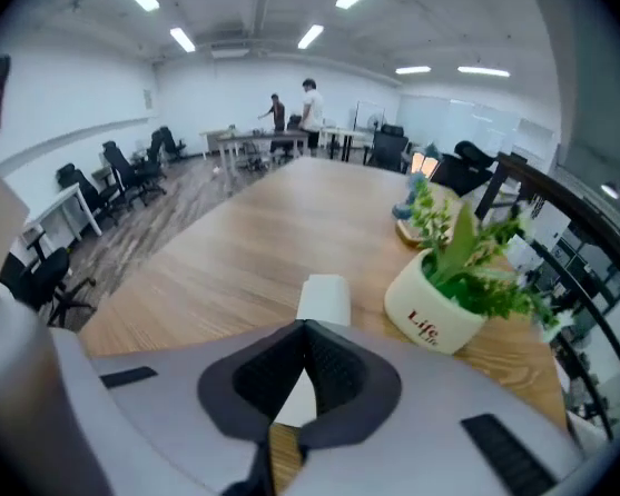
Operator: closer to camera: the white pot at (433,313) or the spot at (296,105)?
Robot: The white pot at (433,313) is closest.
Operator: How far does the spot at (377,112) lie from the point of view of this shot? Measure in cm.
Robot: That's 450.5 centimeters.
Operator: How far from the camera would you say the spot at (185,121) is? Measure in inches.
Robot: Maybe 137.6 inches.
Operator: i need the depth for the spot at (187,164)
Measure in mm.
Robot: That's 3628 millimeters.
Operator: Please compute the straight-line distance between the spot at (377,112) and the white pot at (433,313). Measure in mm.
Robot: 6736 millimeters or so.
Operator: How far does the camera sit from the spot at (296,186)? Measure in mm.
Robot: Its depth is about 539 millimeters.
